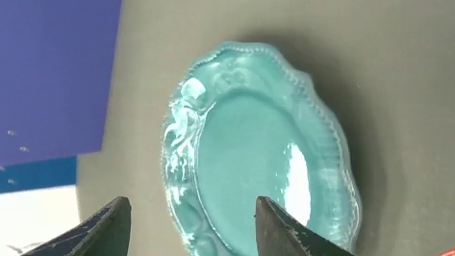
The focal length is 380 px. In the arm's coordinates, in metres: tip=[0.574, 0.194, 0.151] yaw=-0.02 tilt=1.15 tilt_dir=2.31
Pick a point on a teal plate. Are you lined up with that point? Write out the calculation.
Teal plate: at (250, 131)
Going straight down, the gripper lands at: (372, 172)
Offset right in the picture ≈ -0.097 m
Offset up in the picture ≈ 0.016 m
Picture right, in the arm's axes = (cos(yaw), sin(yaw)) = (cos(-0.02), sin(-0.02)) = (1.000, -0.020)
Picture up, in the arm's axes = (-sin(yaw), cos(yaw)) = (0.020, 1.000)
Move = offset right · picture right + offset up · picture up = -0.097 · (1.000, -0.020) + 0.016 · (0.020, 1.000) = (-0.097, 0.018) m
Goal = tip + move = (0.574, 0.194) + (-0.097, 0.018) = (0.477, 0.212) m
Distance to move = √((-0.097)² + 0.018²) = 0.099 m
Lined up (within 0.02 m)? 0.099 ≥ 0.02, so no
